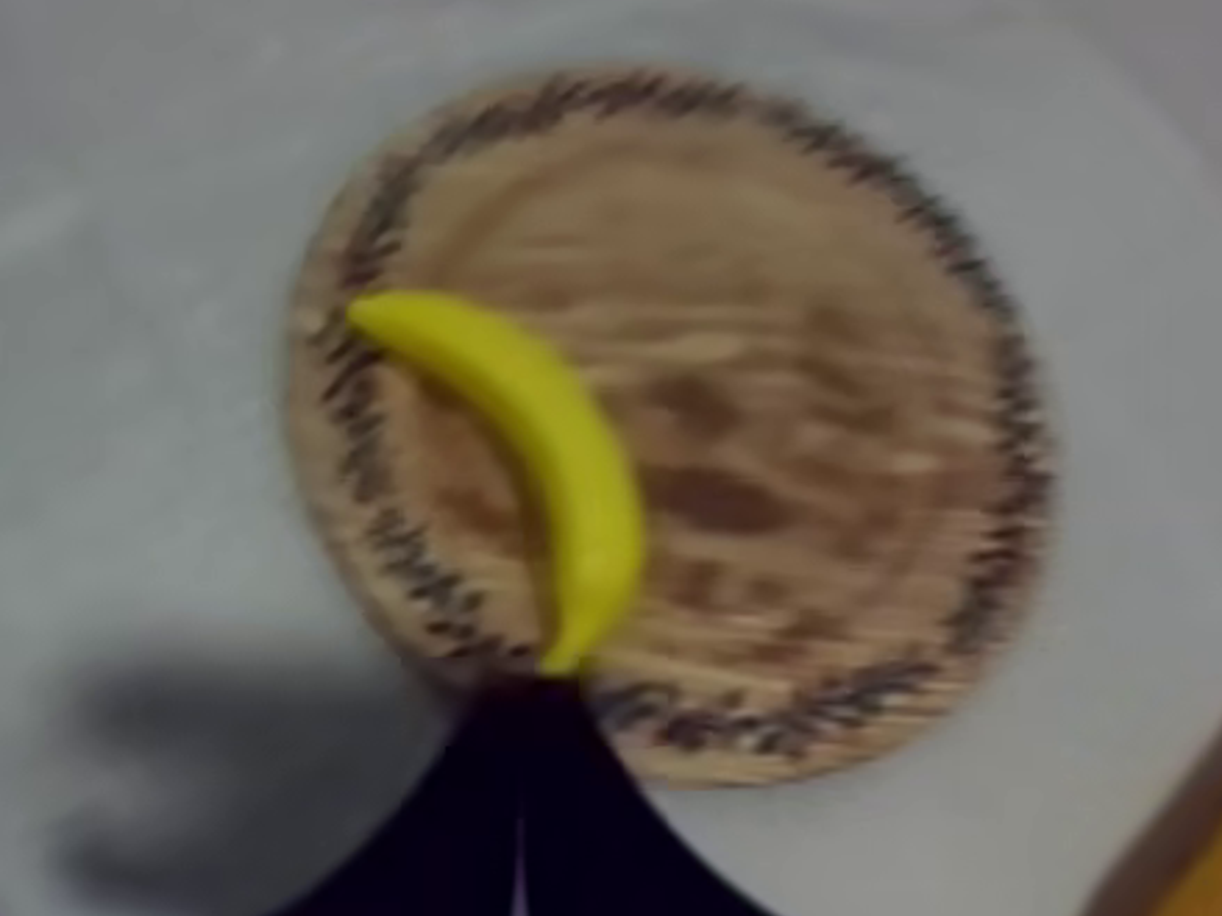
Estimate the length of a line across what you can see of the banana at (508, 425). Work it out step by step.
Real size ≈ 12.7 cm
Edge pixels: (436, 293), (617, 623)
Size in the image = √((617 − 436)² + (623 − 293)²) = 376 px
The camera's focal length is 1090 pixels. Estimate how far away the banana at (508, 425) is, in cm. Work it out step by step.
Distance = focal length × real size ÷ size in the image = 1090 × 12.7 ÷ 376 = 36.8 cm
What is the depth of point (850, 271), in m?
0.43
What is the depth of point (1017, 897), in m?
0.35
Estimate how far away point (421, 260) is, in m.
0.40
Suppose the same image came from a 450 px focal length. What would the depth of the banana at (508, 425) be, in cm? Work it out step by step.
Distance = focal length × real size ÷ size in the image = 450 × 12.7 ÷ 376 = 15.2 cm
